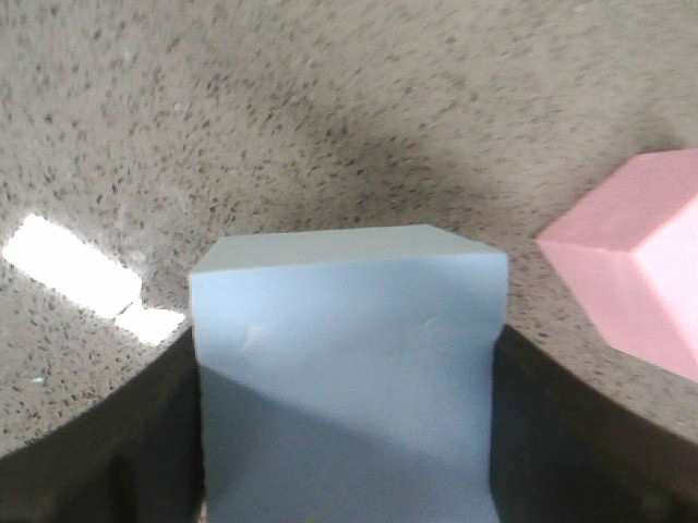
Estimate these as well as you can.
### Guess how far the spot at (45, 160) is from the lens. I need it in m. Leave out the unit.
0.195

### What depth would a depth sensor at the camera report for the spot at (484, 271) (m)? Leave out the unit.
0.103

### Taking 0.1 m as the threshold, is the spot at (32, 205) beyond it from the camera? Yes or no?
yes

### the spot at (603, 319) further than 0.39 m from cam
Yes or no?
no

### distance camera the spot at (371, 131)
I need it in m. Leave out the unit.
0.216

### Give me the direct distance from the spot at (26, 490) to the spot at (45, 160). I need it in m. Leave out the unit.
0.164

